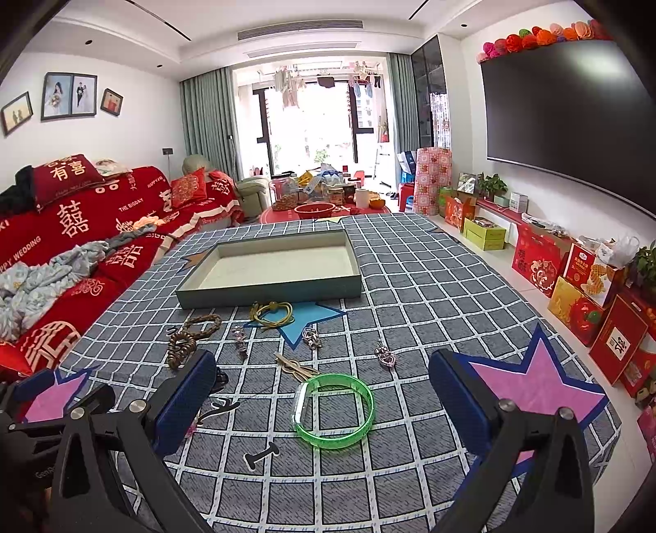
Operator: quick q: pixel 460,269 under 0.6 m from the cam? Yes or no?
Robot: yes
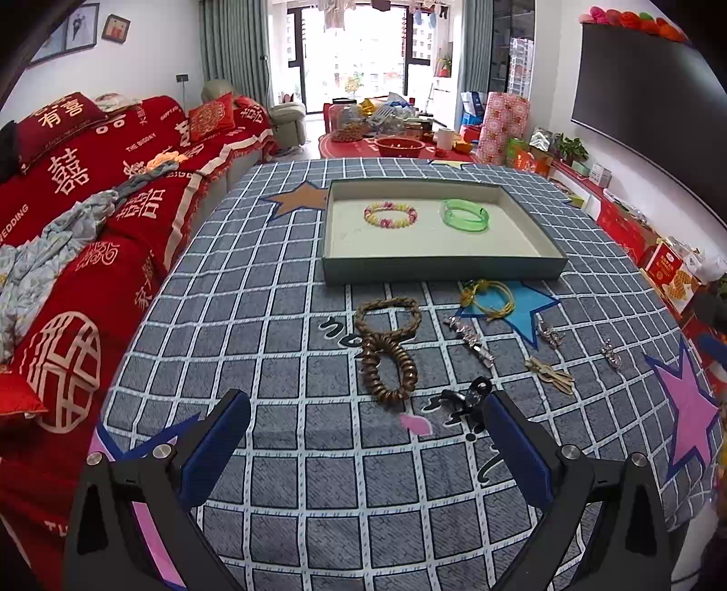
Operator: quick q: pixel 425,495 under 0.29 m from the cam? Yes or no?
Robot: yes
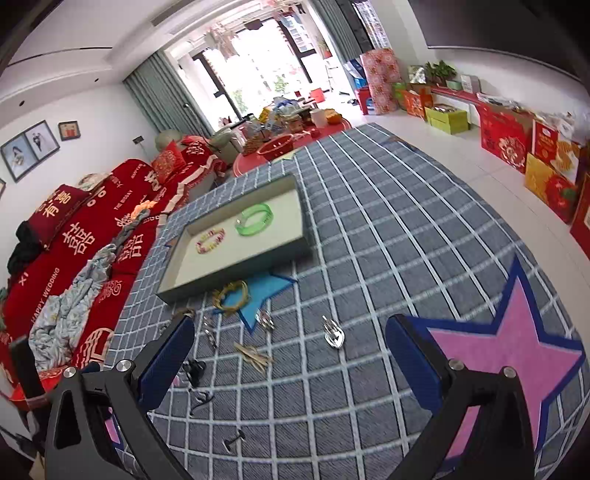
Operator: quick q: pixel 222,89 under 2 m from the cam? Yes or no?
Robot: no
